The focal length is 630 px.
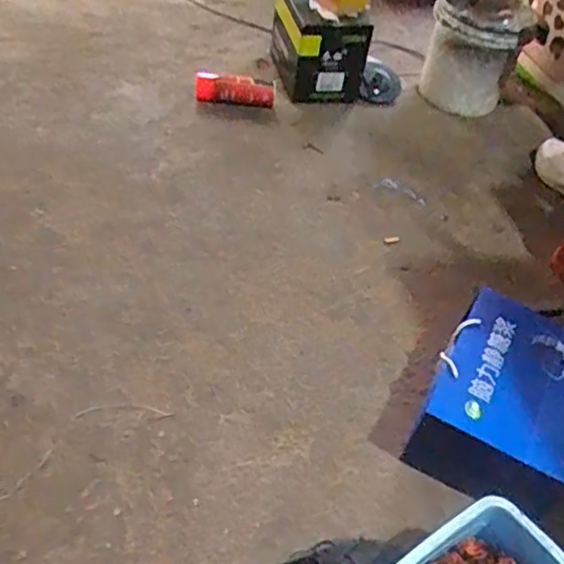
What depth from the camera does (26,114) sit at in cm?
149.7

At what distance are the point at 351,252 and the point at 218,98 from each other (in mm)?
610

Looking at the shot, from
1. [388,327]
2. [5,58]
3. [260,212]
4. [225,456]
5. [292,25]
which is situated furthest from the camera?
[292,25]

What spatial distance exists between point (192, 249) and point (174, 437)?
431 mm

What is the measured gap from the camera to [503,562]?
2.562 ft

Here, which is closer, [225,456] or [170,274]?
[225,456]

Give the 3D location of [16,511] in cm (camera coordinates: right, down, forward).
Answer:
(-36.2, 31.3, 85.7)

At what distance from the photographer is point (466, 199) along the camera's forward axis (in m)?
1.51

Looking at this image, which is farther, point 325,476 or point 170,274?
point 170,274

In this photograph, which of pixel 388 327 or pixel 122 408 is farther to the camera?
pixel 388 327

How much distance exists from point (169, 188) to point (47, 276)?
0.37m

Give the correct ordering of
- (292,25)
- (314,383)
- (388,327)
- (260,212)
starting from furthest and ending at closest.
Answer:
(292,25) → (260,212) → (388,327) → (314,383)

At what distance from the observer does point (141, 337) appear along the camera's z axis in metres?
1.11

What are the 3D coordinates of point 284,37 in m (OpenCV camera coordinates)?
(0.009, -0.758, 1.990)

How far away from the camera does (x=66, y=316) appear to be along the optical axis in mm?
1117

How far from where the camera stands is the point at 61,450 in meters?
0.94

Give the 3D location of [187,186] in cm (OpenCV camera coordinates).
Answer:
(-21.4, -21.8, 145.1)

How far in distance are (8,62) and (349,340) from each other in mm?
1172

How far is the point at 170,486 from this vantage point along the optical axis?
3.033 feet

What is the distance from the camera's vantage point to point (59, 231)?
4.205ft

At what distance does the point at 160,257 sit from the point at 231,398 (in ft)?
1.16

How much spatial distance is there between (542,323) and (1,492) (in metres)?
0.88

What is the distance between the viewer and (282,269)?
1.28 metres
